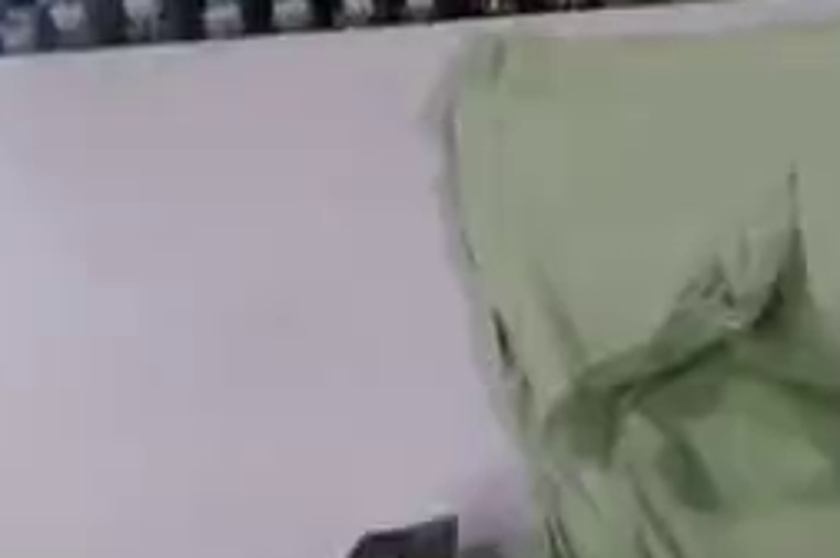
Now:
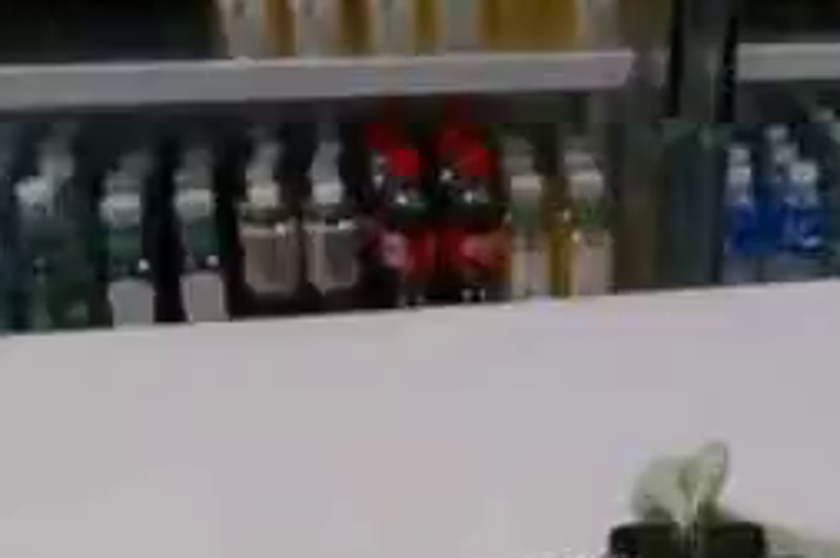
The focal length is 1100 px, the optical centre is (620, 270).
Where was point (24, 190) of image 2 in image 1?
[130, 3]
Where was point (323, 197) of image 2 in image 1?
[416, 3]
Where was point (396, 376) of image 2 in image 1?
[455, 76]
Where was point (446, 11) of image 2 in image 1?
out of view
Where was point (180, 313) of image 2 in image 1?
hidden
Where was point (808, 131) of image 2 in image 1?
out of view
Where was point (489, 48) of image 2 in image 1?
out of view
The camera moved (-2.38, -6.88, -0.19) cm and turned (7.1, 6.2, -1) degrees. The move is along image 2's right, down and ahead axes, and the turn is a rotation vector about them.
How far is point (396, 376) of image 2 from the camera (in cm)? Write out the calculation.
Same point in image 1: (455, 76)
Lens distortion: small
With the camera's turn undone = (455, 76) rotated by (-7.1, -6.2, 1) degrees = (336, 208)
Disparity in y = 208 - 376 = -168 px
Pixels from centre = 208 - 270 = -62 px
Depth = (focal length × move down - pixels from centre × move ahead) / disparity = (1100 × (-6.88) - (-62) × (-0.19)) / (-168) = (-7568 - 11.78) / (-168) = -7579.78 / (-168) = 45.1 cm
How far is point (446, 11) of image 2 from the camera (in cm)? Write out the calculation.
Same point in image 1: out of view, so can't triangulate
Estimated depth ≈ 114.6 cm
